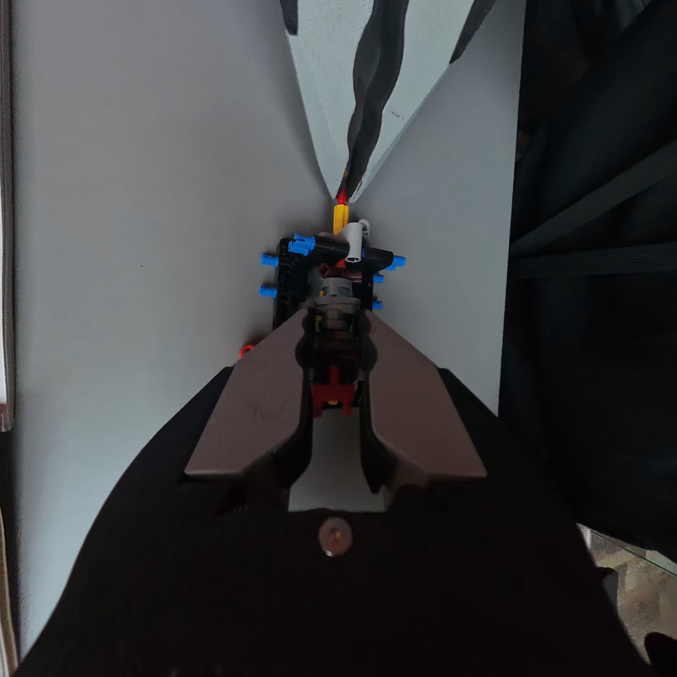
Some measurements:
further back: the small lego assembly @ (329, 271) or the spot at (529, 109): The spot at (529, 109)
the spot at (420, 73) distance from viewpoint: 10.6cm
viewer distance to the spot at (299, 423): 7.5cm
